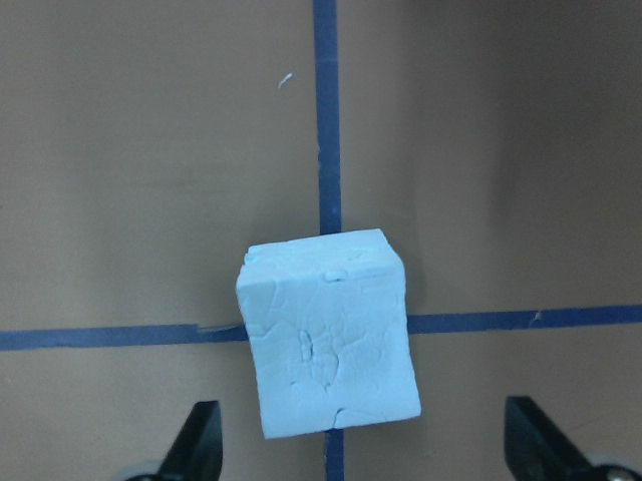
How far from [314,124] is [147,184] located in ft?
0.256

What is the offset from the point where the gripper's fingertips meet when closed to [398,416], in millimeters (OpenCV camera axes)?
(17, 11, 23)

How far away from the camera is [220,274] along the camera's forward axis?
0.214 meters

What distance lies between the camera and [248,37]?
19.4 centimetres

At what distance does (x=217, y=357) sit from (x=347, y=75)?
142 millimetres

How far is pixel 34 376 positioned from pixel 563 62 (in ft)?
0.917

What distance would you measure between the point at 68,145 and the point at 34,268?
5.8cm

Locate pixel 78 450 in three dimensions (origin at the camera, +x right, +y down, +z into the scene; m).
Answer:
(-0.121, 0.104, 0.227)

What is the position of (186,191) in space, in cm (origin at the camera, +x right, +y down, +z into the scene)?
(-6.2, -2.1, 20.6)

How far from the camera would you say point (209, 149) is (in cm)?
20.3

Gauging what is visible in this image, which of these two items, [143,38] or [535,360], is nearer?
[143,38]

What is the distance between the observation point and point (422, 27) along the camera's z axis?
195 mm

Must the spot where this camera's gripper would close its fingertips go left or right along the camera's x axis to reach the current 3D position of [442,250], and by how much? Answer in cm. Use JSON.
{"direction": "right", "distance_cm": 4.2}

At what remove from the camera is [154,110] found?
0.653 ft

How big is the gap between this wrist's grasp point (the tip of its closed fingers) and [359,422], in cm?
2.7

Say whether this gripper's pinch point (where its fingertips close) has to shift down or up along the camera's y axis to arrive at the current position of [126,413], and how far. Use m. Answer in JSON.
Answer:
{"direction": "down", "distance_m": 0.026}

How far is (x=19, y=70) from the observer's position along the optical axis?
19.1 centimetres

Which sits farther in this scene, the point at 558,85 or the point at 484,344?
the point at 484,344

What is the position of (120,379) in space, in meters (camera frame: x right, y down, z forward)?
(-0.097, 0.067, 0.221)

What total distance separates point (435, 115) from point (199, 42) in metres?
0.105

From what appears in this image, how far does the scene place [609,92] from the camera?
0.669ft

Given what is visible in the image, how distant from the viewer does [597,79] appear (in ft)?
0.664

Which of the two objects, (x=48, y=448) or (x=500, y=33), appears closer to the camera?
(x=500, y=33)

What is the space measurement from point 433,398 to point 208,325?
115 millimetres

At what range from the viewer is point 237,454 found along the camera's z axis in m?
0.231
